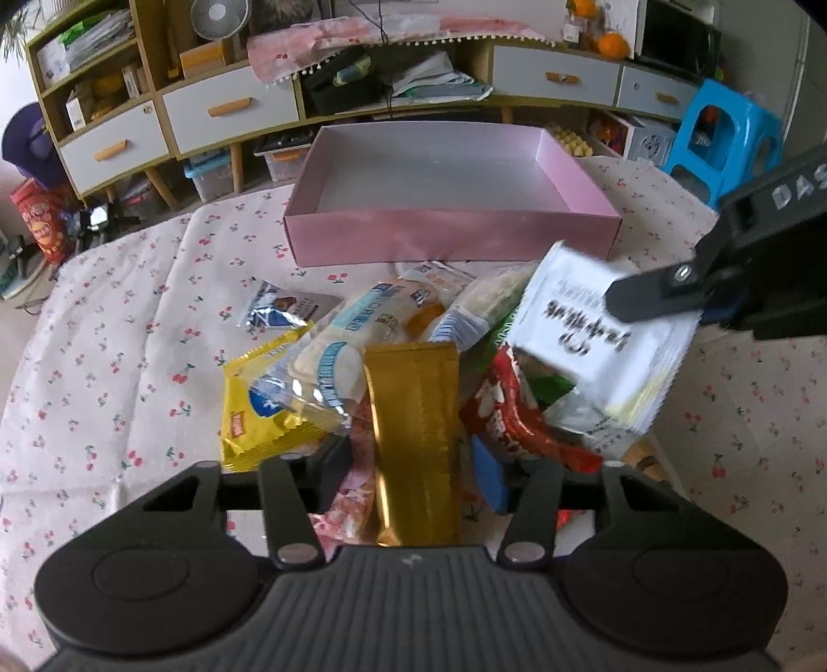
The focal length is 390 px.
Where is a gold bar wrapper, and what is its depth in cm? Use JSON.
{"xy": [414, 379], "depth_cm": 13.7}
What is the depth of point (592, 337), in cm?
14.3
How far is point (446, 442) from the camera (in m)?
0.13
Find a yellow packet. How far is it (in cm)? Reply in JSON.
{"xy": [259, 430], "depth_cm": 14.7}
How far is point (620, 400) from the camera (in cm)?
13.1
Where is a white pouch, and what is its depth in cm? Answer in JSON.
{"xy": [624, 367], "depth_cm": 13.3}
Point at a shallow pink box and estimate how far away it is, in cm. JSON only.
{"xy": [383, 189], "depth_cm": 30.1}
